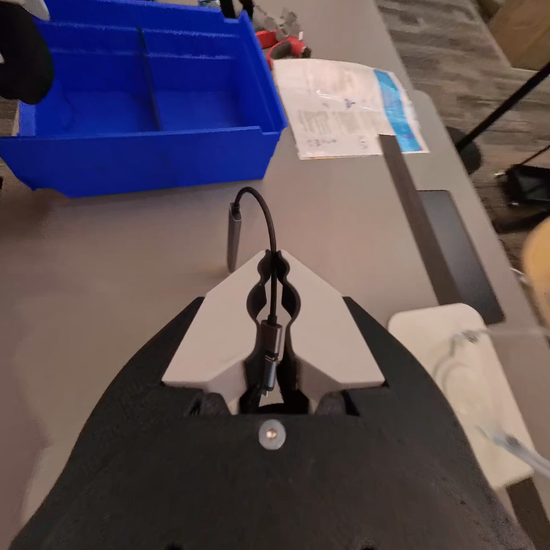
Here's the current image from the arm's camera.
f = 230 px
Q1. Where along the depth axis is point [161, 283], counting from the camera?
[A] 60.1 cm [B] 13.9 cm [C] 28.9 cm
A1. [C] 28.9 cm

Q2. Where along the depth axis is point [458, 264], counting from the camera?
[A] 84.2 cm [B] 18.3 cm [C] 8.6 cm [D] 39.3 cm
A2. [D] 39.3 cm

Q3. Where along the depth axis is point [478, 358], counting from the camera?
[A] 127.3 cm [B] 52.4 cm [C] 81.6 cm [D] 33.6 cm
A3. [D] 33.6 cm

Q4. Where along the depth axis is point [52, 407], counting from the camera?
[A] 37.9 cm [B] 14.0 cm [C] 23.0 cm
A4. [C] 23.0 cm

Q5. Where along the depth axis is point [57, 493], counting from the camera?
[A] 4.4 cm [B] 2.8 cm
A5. [A] 4.4 cm

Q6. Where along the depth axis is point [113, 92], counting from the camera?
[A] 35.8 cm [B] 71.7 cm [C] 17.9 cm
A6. [A] 35.8 cm

